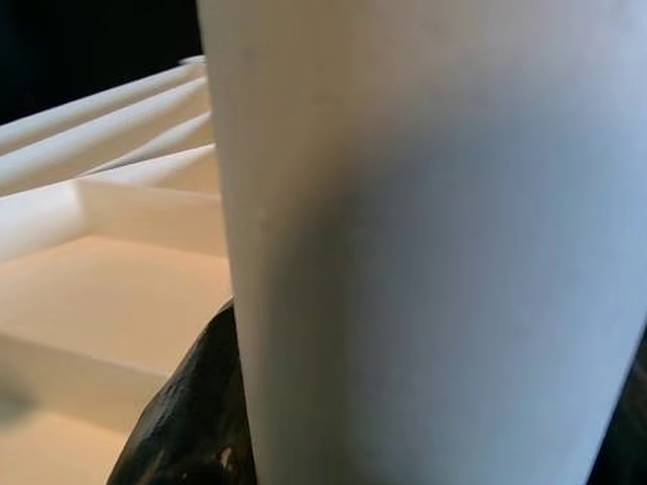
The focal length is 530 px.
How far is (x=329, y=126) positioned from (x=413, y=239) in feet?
0.04

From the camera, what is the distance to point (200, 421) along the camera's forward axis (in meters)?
0.06

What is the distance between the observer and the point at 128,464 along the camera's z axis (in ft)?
0.20

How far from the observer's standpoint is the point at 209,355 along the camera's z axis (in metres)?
0.07

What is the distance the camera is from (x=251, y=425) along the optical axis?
0.06 metres

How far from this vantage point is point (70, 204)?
0.29 m

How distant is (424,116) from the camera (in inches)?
1.72

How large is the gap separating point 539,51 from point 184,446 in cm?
5.3

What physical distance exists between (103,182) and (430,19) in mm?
295

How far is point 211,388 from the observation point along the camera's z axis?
6.6 centimetres

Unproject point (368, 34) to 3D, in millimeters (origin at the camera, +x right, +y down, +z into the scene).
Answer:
(4, -16, 42)

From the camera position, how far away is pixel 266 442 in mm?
60

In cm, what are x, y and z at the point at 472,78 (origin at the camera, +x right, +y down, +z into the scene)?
(1.2, -1.3, 4.2)

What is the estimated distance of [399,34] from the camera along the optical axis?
0.04m

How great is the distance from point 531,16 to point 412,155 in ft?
0.05

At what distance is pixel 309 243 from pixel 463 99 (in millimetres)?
19

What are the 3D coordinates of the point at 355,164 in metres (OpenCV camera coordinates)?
(0.003, -0.007, 0.046)
